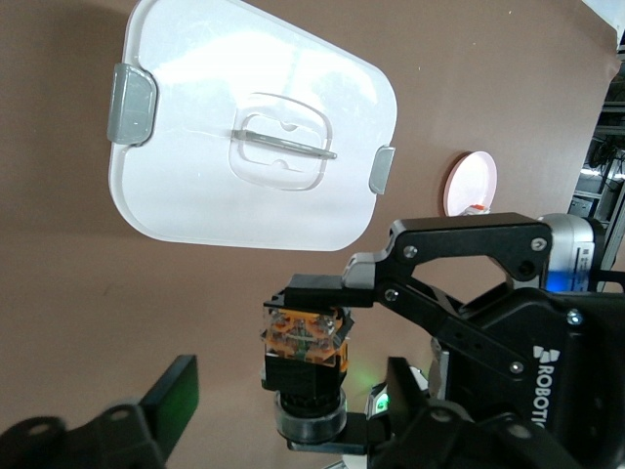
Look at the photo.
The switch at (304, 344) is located 2 cm from the end effector's fingertips.
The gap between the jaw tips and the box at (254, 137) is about 28 cm.
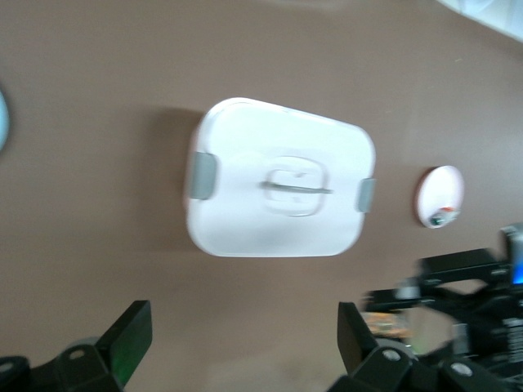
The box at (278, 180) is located 35 cm from the end effector's fingertips.
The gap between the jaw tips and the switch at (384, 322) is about 19 cm.
